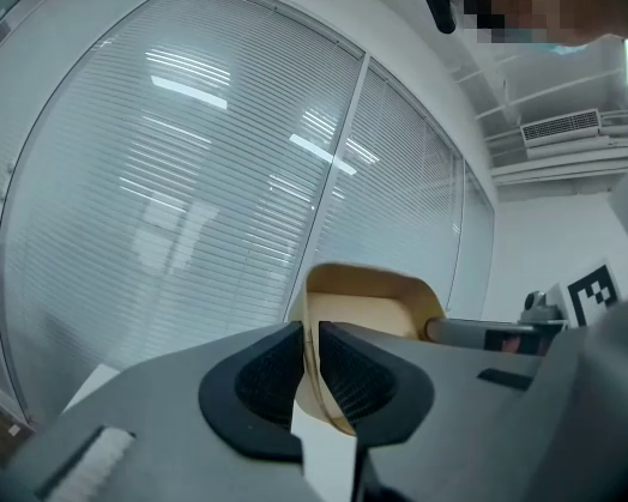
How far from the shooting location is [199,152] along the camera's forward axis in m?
0.397

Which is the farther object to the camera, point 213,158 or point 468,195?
point 468,195

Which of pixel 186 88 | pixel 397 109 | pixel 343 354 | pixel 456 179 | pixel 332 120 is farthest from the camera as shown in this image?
pixel 456 179

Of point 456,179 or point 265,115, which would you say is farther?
point 456,179

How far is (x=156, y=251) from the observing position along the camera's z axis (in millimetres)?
374

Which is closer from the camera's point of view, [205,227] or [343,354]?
[343,354]

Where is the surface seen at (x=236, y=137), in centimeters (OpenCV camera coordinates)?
(-22.3, -32.8, 43.7)

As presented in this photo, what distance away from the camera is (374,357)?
2.77 inches

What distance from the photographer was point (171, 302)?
0.401 metres

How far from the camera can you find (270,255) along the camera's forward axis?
516 mm

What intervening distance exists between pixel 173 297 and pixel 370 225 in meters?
0.689

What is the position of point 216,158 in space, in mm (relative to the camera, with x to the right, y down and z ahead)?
(-269, -251, 420)

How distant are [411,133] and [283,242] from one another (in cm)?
89.9

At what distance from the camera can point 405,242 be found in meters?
0.777

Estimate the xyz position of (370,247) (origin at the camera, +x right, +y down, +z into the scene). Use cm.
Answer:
(21.9, -1.2, 68.2)

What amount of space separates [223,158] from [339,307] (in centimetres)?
49.0

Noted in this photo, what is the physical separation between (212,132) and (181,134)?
0.089 m

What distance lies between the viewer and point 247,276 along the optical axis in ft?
1.610

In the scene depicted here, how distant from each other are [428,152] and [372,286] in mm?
1100

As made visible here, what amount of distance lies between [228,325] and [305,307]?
1.546 ft

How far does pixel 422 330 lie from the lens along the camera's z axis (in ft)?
0.564

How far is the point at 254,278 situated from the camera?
0.500 metres

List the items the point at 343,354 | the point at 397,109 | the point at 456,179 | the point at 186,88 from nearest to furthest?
1. the point at 343,354
2. the point at 186,88
3. the point at 397,109
4. the point at 456,179
